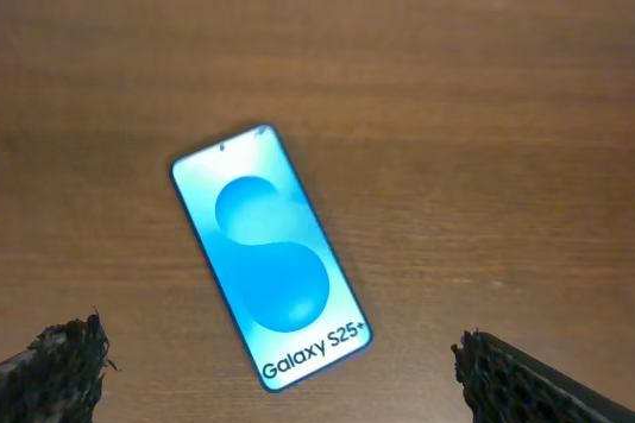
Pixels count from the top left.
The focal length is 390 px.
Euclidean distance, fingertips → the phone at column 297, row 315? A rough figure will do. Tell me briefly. Around 6 inches to the phone.
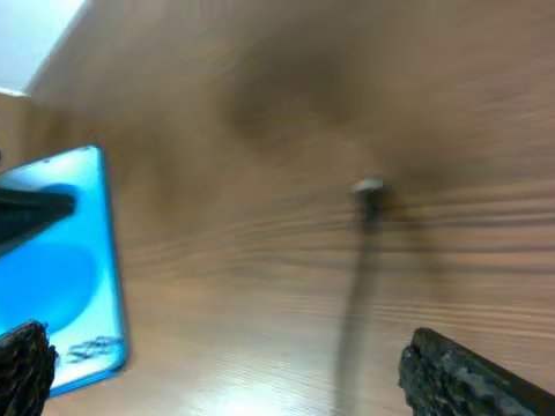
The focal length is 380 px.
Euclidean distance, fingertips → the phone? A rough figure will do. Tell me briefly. Around 6 inches to the phone.
